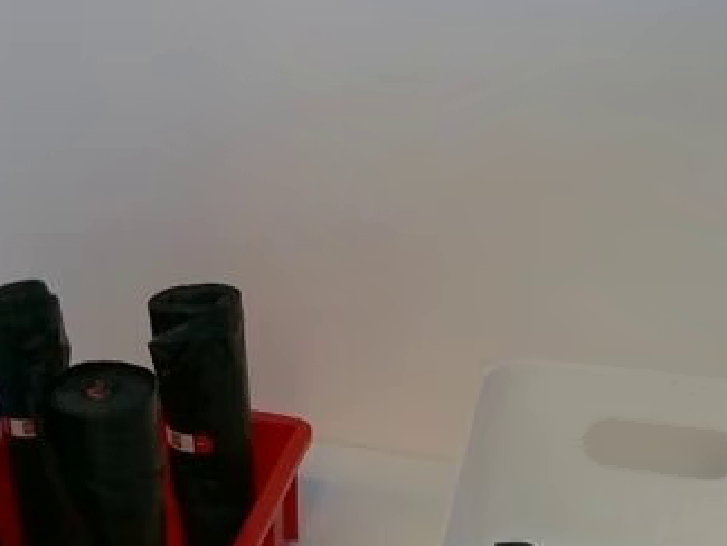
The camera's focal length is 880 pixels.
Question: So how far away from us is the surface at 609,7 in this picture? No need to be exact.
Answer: 0.49 m.

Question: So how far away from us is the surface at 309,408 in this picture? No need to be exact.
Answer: 0.62 m.

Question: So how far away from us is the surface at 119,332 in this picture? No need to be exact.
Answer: 0.62 m.

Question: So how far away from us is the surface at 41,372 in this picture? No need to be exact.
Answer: 0.44 m.

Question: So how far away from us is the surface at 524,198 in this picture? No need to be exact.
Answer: 0.53 m.

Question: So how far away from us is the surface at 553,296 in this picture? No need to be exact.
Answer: 0.55 m.

